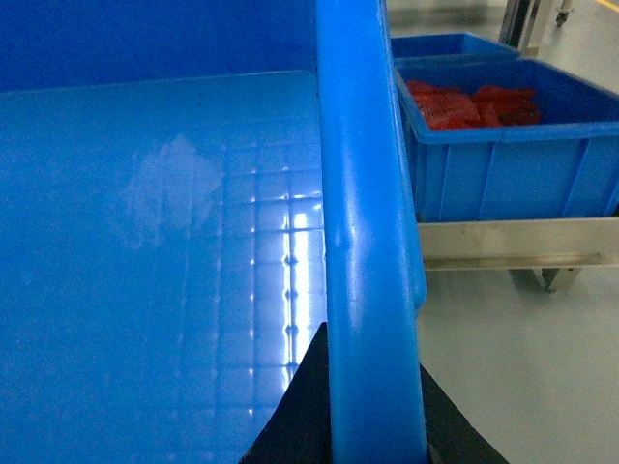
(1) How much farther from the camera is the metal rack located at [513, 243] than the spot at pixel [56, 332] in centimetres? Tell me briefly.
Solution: By about 50.5 cm.
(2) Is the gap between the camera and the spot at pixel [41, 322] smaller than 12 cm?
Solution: No.
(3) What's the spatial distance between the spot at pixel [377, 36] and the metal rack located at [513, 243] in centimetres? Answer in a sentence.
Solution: It comes to 74.4 cm.
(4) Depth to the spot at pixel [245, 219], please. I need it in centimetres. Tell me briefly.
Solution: Around 25.2 cm.
